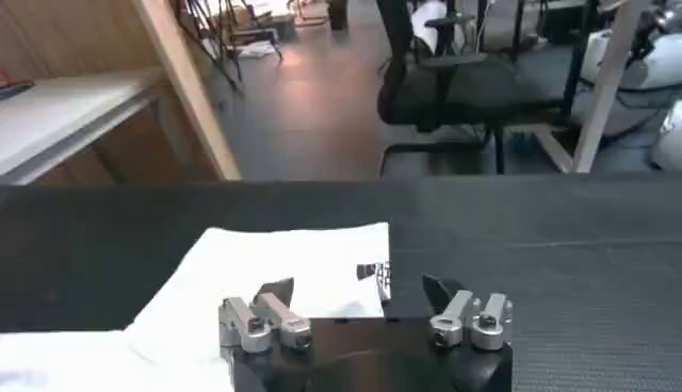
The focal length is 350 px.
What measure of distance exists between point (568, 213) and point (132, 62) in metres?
1.307

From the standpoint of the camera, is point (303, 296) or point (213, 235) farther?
point (213, 235)

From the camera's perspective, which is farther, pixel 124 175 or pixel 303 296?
pixel 124 175

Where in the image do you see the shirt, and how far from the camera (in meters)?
(287, 266), 0.294 meters

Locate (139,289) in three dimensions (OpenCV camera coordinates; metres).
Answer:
(-0.182, 0.078, 0.306)

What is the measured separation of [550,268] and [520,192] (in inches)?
3.64

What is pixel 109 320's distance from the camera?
283mm

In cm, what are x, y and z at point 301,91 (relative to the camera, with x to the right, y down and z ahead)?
(-38.3, -98.6, 313.2)

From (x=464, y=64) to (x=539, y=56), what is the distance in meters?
2.219

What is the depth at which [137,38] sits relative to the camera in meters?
1.087

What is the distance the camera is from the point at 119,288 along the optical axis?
0.310 metres

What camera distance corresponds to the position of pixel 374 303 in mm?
246

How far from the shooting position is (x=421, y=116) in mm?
1256

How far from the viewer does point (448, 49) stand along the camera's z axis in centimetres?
164.7

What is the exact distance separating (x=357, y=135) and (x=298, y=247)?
2.022 metres

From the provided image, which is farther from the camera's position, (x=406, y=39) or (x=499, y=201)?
(x=406, y=39)

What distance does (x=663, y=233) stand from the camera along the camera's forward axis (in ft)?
0.870

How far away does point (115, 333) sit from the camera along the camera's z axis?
0.870 feet
